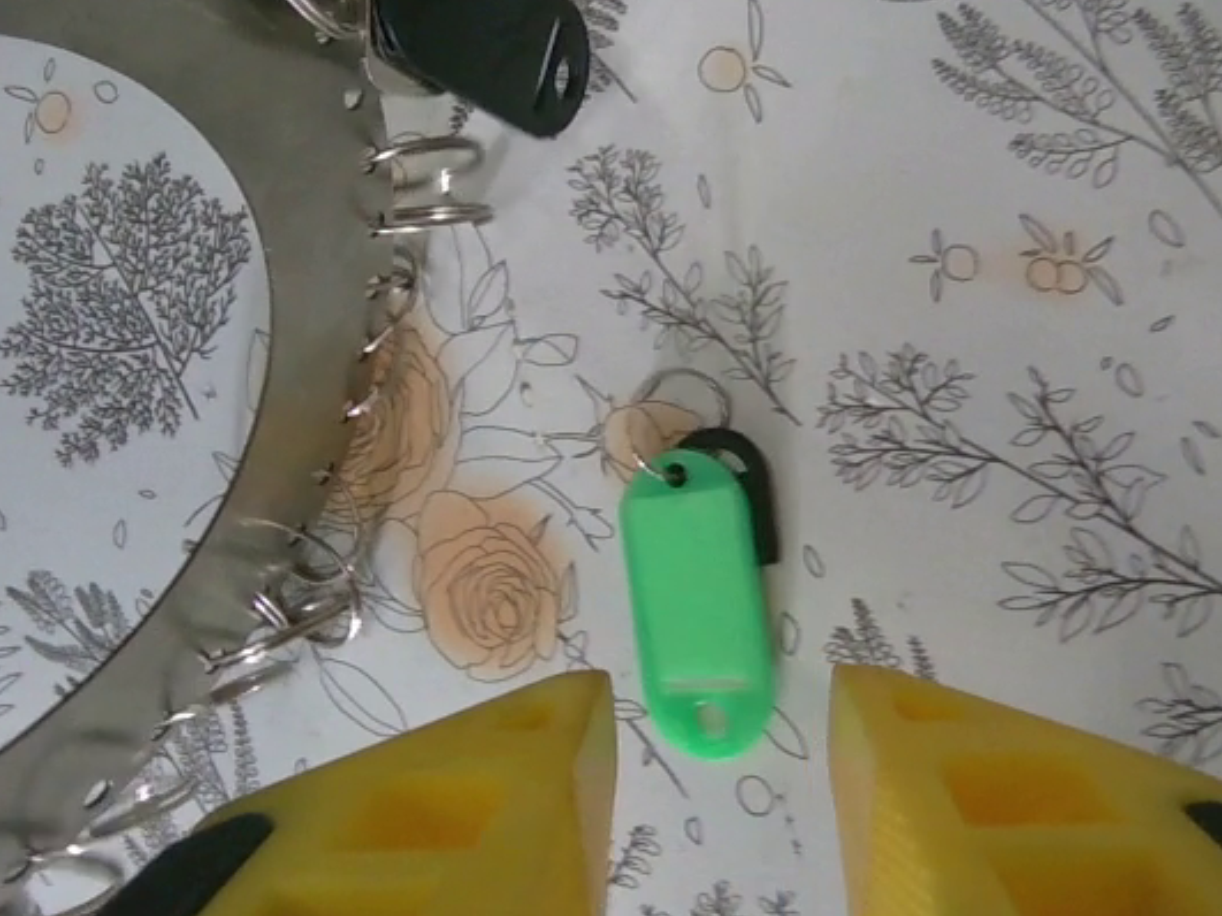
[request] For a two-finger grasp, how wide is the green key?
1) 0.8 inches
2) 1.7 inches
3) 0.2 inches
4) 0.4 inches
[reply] 1)
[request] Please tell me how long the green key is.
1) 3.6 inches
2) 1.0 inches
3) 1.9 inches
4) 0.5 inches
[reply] 3)
